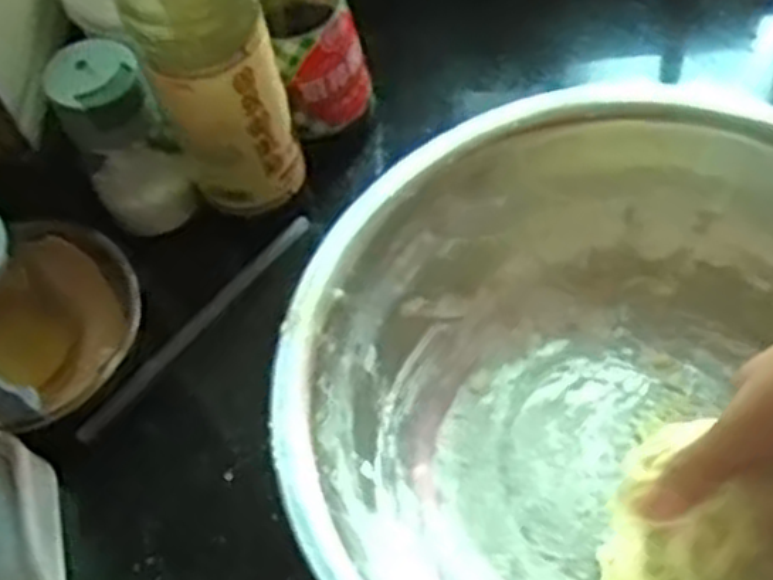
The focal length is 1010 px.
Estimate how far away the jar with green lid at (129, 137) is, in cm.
57.9
